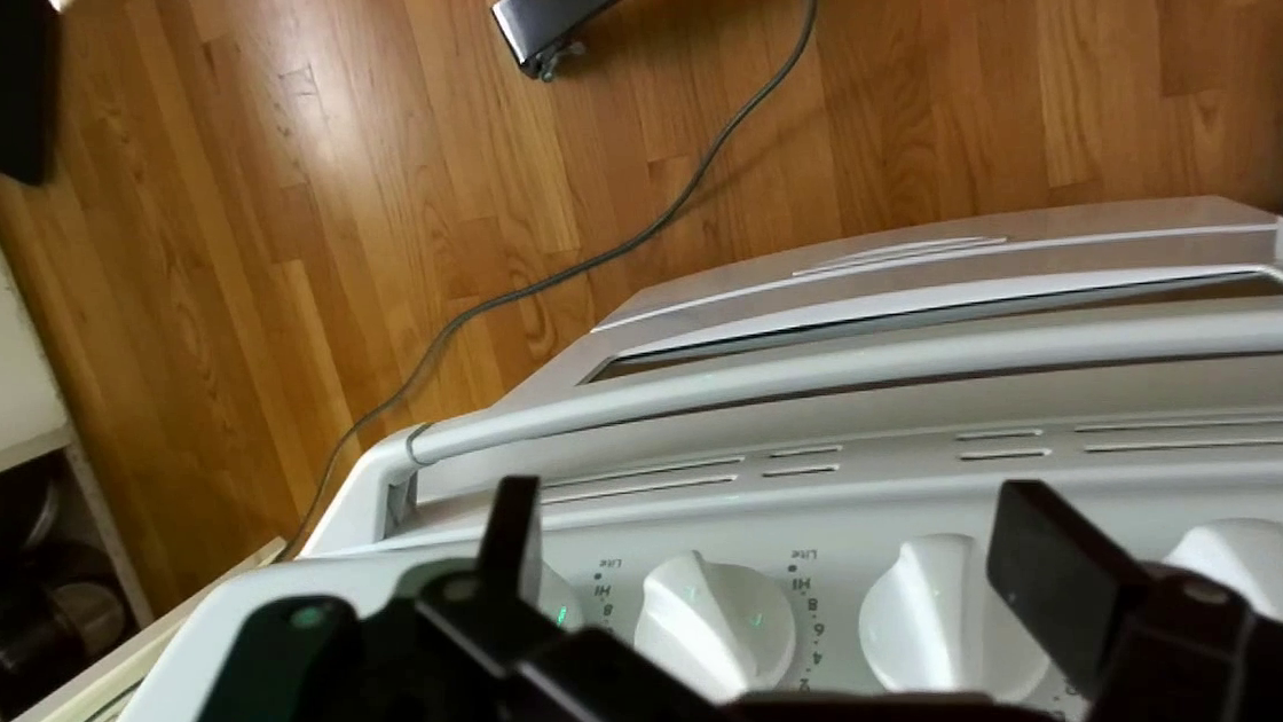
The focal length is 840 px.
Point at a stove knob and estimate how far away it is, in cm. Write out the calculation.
Position in the image: (717, 626)
Edge pixels: (646, 577), (785, 670)
Size in pixels = √((785 − 646)² + (670 − 577)²) = 167 px
Actual size ≈ 5.0 cm
Distance from the camera = focal length × actual size / size in pixels = 840 × 5.0 / 167 = 25.1 cm
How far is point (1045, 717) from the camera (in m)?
0.09
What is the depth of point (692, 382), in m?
0.34
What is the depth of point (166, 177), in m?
1.39
